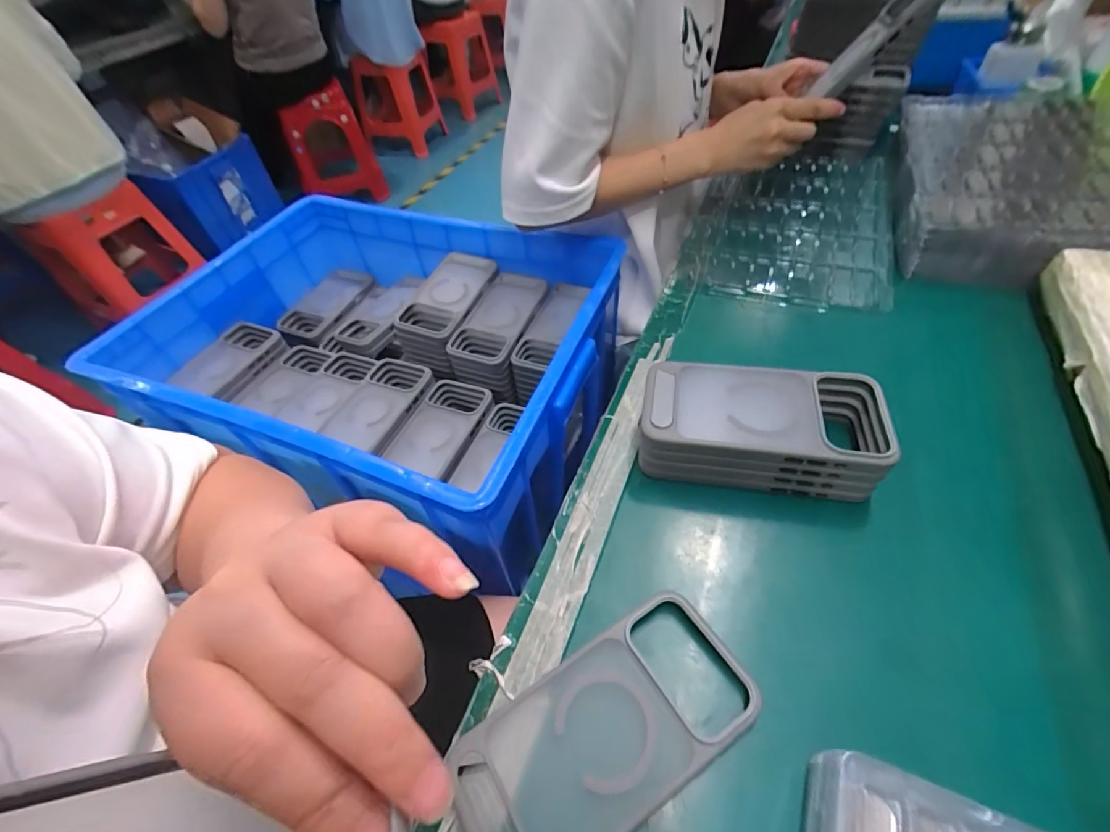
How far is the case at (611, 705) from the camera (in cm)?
25.8
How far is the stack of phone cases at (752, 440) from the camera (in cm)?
35.7
